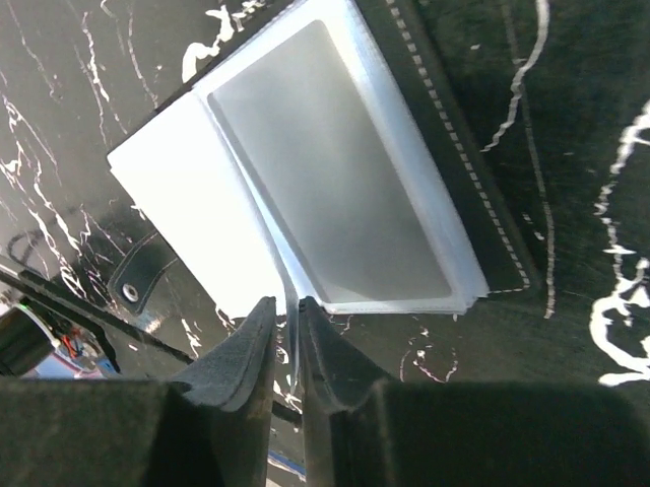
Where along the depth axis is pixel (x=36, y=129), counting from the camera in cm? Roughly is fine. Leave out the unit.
22
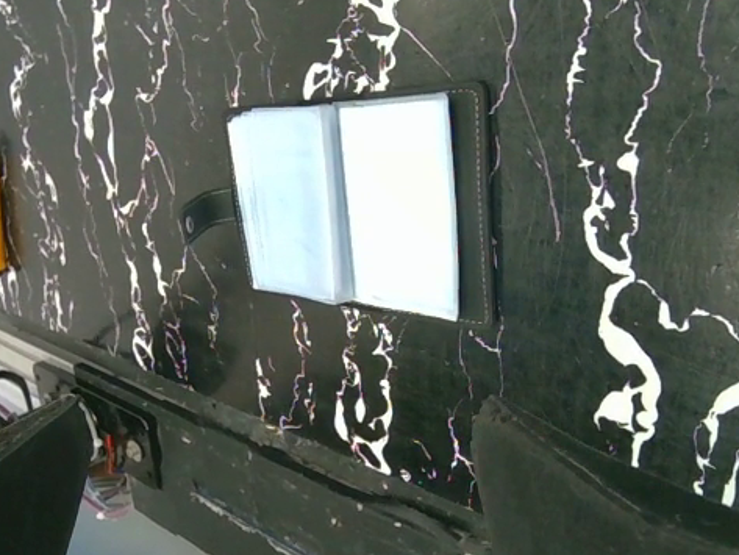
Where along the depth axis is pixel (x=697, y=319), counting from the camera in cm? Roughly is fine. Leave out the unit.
26
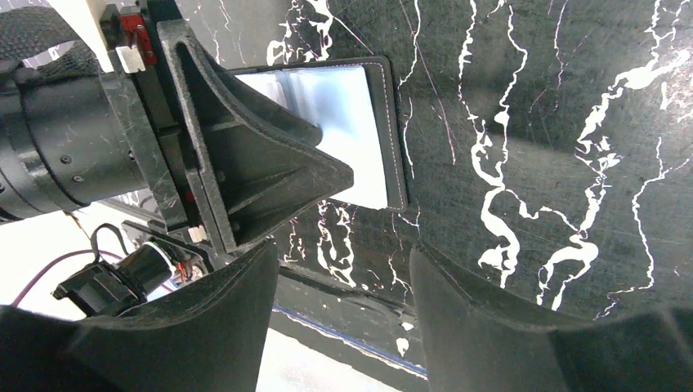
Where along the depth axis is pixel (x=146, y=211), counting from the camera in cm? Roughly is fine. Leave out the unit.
50
